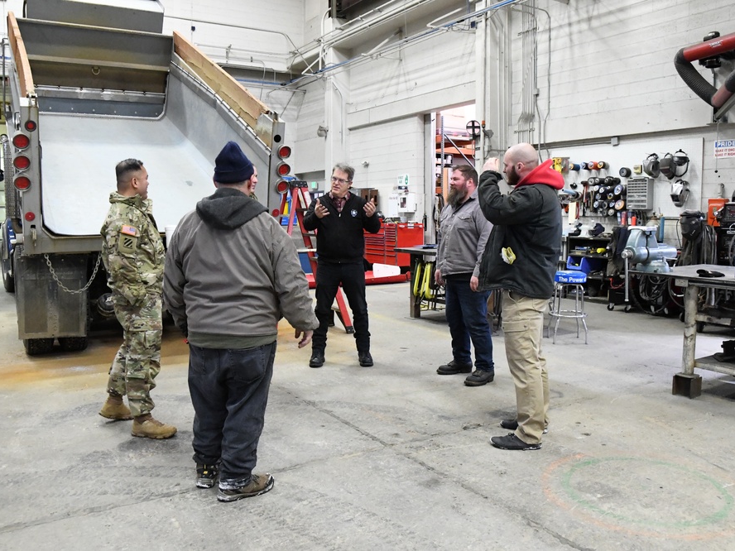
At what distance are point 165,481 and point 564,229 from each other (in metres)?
7.82

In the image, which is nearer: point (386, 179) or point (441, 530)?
point (441, 530)

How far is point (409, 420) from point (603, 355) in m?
2.58

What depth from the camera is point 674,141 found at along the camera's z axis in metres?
8.18

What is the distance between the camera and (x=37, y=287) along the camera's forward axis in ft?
16.2

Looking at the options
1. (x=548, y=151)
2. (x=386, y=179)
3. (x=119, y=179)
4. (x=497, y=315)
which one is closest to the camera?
(x=119, y=179)

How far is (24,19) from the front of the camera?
5797mm

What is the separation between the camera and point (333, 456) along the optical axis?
326 centimetres

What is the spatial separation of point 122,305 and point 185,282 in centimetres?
92

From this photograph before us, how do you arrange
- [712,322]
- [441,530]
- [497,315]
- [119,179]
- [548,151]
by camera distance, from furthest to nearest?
[548,151] > [497,315] > [712,322] > [119,179] > [441,530]

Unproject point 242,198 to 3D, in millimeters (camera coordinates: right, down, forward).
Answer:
(-526, -321, 2687)

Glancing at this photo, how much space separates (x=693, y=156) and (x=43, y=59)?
7373 millimetres

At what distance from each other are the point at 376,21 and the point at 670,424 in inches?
426

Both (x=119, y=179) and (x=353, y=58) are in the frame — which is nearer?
(x=119, y=179)

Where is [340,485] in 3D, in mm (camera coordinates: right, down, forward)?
(-122, 955, 2912)

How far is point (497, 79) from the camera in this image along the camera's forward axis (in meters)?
10.4

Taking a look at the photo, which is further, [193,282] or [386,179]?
[386,179]

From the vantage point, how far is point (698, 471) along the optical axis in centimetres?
309

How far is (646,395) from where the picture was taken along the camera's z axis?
4401 millimetres

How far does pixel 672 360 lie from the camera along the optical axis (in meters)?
5.46

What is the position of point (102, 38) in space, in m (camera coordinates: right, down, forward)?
(-2.52, -2.25, 6.08)

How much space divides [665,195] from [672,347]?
310 cm

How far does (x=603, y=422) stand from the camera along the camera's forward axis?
150 inches
